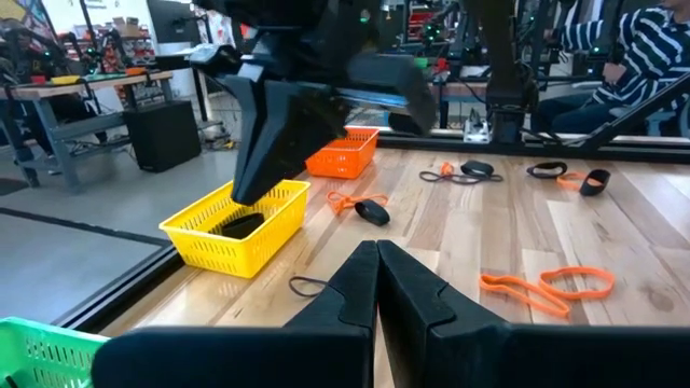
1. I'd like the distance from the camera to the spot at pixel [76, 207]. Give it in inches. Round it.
104 in
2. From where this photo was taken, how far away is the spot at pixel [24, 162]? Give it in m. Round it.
3.06 m
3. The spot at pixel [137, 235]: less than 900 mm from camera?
No
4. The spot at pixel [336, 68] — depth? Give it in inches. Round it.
8 in
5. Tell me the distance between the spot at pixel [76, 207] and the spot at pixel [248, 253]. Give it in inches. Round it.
120 in
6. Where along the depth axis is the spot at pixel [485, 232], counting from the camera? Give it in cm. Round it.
43 cm
